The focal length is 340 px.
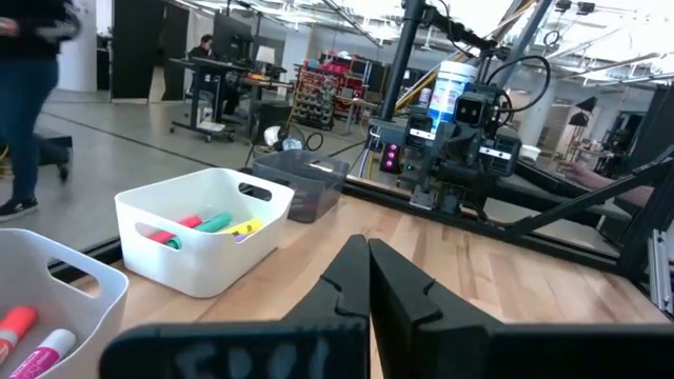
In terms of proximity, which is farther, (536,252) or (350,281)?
(536,252)

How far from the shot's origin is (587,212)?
0.659 m

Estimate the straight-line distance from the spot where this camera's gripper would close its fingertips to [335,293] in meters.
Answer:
0.043

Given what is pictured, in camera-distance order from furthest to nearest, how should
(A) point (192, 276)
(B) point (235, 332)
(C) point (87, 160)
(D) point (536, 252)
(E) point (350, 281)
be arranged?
(C) point (87, 160) → (D) point (536, 252) → (A) point (192, 276) → (E) point (350, 281) → (B) point (235, 332)

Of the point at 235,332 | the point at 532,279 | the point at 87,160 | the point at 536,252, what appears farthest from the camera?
the point at 87,160

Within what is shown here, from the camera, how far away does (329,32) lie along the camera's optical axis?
3.460 meters

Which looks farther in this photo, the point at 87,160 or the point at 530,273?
the point at 87,160

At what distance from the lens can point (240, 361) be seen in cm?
3.6

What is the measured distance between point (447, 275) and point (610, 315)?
19.7cm

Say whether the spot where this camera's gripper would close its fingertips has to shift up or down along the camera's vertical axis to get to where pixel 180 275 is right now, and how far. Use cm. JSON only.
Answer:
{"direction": "down", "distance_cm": 5.2}

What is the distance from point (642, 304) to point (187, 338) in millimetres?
582

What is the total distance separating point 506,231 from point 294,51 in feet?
11.443

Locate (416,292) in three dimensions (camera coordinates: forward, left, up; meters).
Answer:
(0.070, -0.016, -0.020)

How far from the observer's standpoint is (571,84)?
310.3cm

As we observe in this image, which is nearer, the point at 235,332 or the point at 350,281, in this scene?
the point at 235,332

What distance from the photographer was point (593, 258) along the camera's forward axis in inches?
19.96

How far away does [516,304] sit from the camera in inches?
15.00

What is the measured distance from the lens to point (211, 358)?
0.036 m

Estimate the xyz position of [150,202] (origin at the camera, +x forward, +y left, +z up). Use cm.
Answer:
(34.1, 19.1, -1.0)

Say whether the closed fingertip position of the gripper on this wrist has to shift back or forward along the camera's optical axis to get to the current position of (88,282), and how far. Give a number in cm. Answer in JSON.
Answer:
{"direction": "forward", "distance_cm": 18.0}

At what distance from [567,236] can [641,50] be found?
3493mm

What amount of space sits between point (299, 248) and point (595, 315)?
0.353 meters

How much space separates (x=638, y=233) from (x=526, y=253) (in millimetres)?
192

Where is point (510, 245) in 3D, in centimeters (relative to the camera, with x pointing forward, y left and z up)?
(50.9, -25.5, -8.0)

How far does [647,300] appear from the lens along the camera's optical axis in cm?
44.5

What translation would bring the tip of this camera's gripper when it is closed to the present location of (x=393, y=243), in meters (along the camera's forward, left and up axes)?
(0.338, -0.060, -0.048)

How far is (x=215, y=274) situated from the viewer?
0.293 m
